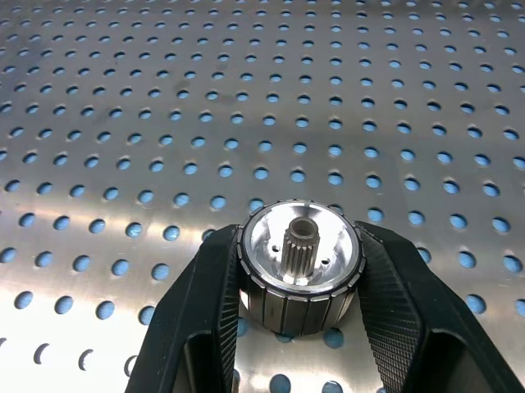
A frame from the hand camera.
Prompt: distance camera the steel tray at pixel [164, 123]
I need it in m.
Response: 0.179 meters.

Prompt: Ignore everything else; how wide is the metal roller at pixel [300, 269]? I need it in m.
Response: 0.033 meters.

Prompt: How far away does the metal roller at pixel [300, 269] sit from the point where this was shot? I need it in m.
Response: 0.086 meters.

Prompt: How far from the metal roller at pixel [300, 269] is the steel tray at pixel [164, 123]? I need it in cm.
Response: 12.7 centimeters.

